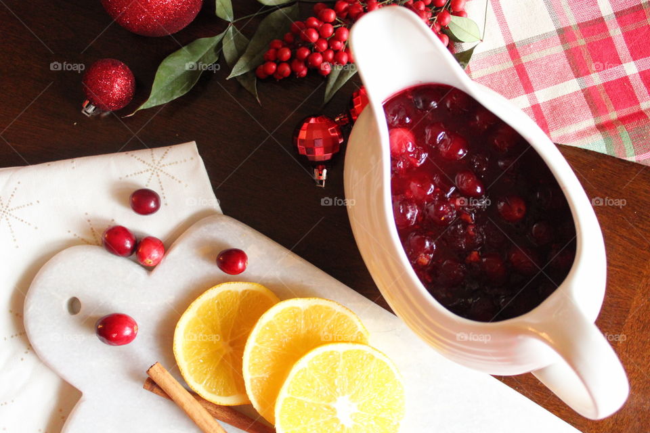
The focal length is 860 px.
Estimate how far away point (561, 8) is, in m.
0.467
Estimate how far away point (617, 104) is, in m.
0.464
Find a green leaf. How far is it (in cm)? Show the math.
Pixel: (182, 70)
Endpoints: (131, 114), (225, 32)
Span in the image = √((225 - 131)² + (114 - 32)²) = 125 px
Actual span ≈ 6.8 cm
Distance from the camera = focal length · actual span / span in the image = 860 · 6.8 / 125 = 46.8 cm
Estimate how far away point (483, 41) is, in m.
0.466
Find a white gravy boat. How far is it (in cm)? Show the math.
Pixel: (385, 257)
Endpoints: (351, 34), (588, 416)
Span in the image = √((588 - 351)² + (416 - 34)²) = 450 px
Actual span ≈ 19.2 cm
Distance from the camera = focal length · actual span / span in the image = 860 · 19.2 / 450 = 36.7 cm
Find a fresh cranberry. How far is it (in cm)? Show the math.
Pixel: (116, 329)
Endpoints: (95, 329), (137, 329)
Span in the image = 137 - 95 = 42 px
Actual span ≈ 2.3 cm
Distance from the camera = focal length · actual span / span in the image = 860 · 2.3 / 42 = 47.1 cm
